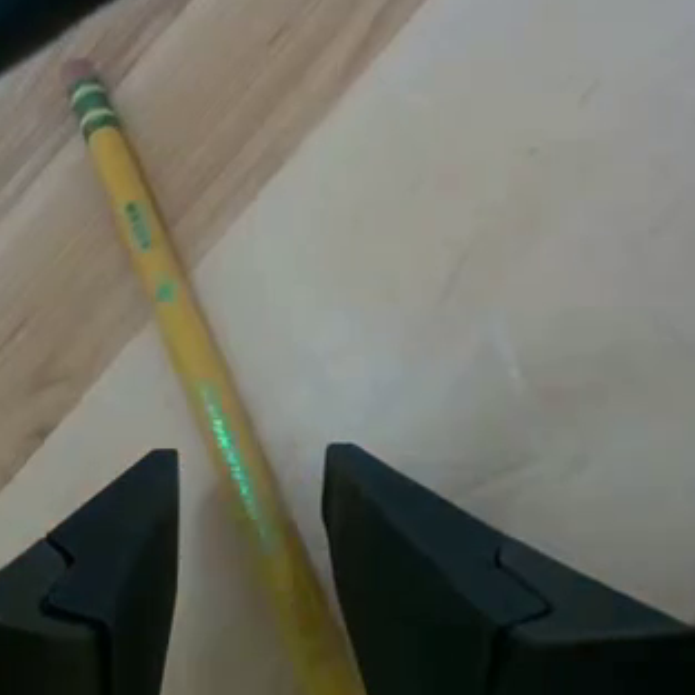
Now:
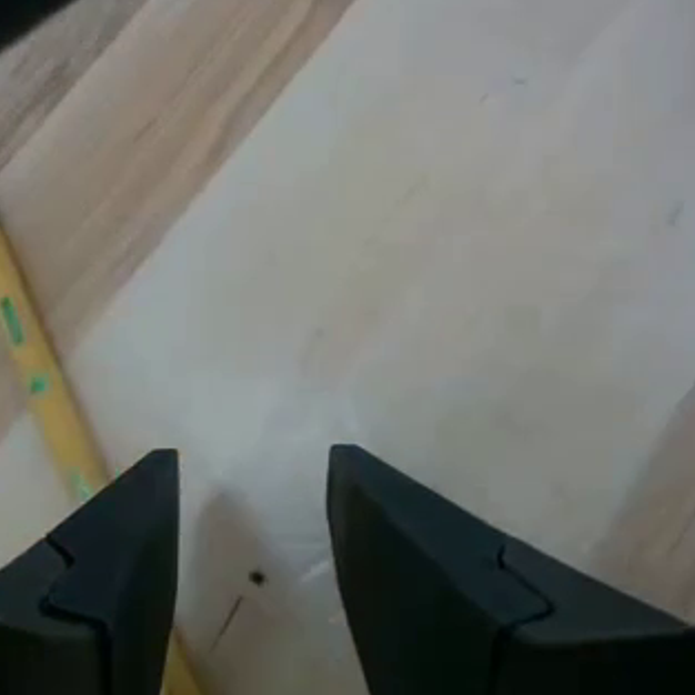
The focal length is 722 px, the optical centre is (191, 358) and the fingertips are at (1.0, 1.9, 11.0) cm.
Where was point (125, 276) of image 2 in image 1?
[257, 185]
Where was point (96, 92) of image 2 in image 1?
out of view
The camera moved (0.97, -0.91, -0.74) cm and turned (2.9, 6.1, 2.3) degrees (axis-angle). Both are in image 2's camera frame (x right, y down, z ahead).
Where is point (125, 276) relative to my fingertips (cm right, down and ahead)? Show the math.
In image 1: (257, 185)
Lens distortion: small
Without the rotation = (257, 185) rotated by (-2.9, -6.1, -2.3) degrees = (173, 223)
Shift in y = 223 − 276 = -53 px
Pixels from centre = 223 − 358 = -135 px
Depth = (focal length × move down − pixels from centre × move ahead) ÷ shift = (722 × (-0.91) − (-135) × (-0.74)) ÷ (-53) = (-657.02 − 99.9) ÷ (-53) = -756.92 ÷ (-53) = 14.3 cm
Right of the camera = (x − centre x) × depth ÷ focal length = (125 − 191) × 14.3 ÷ 722 = -1.3 cm
Down from the camera = (y − centre y) × depth ÷ focal length = (276 − 358) × 14.3 ÷ 722 = -1.6 cm
From the fingertips = (right, down, depth) − fingertips = (-1.3, -1.6, 14.3) − (1.0, 1.9, 11.0) = (-2.3, -3.5, 3.3) cm
Between the fingers? no
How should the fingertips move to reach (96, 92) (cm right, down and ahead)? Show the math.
In image 1: out of view, so can't triangulate
Estimated depth ≈ 16.0 cm
Right of the camera = (x − centre x) × depth ÷ focal length = (96 − 191) × 16.0 ÷ 722 = -2.1 cm
Down from the camera = (y − centre y) × depth ÷ focal length = (92 − 358) × 16.0 ÷ 722 = -5.9 cm
From the fingertips = (right, down, depth) − fingertips = (-2.1, -5.9, 16.0) − (1.0, 1.9, 11.0) = (-3.1, -7.8, 5.0) cm
Between the fingers? no
